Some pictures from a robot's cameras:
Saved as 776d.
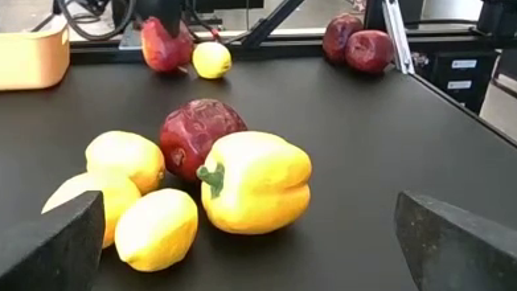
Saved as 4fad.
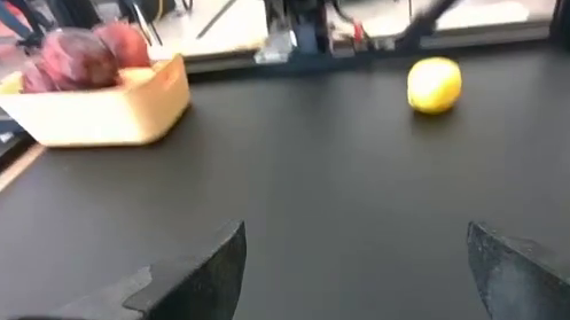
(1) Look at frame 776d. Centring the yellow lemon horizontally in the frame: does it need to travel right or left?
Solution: Right
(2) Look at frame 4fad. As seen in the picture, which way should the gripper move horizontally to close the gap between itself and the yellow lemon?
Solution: Right
